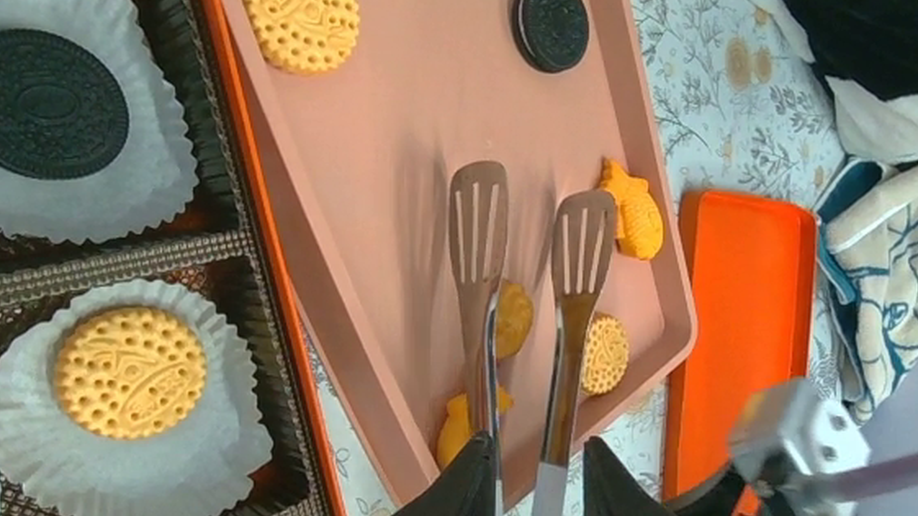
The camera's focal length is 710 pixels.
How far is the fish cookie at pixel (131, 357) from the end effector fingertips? 17.5 centimeters.
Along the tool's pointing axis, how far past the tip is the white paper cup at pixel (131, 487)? 4.6 centimeters.
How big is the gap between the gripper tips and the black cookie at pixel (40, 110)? 19.6 centimeters.
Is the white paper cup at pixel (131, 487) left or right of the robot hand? Left.
